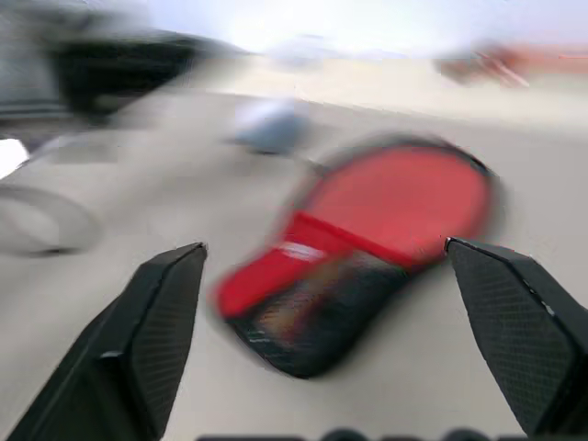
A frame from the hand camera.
Is the surface at (264, 333) less than 38 centimetres away from where the picture was taken? (Y/N)
Y.
What distance is the surface at (499, 270) from the camera at? No need to be exact.
8 centimetres.
Is the surface at (572, 313) nearer to the point the photo was taken from than the surface at (169, 254)? (Y/N)
Y.
I'd like the distance from the camera to the surface at (493, 275). No need to be exact.
8 centimetres.
what is distance of the surface at (536, 402) to the camera
No need to be exact.
7 centimetres.
Give me the range from the camera to the surface at (142, 422). No need to be exact.
7 centimetres.
What's the straight distance from the surface at (499, 270) over to the surface at (264, 333)? No need to be exact.
17 centimetres.
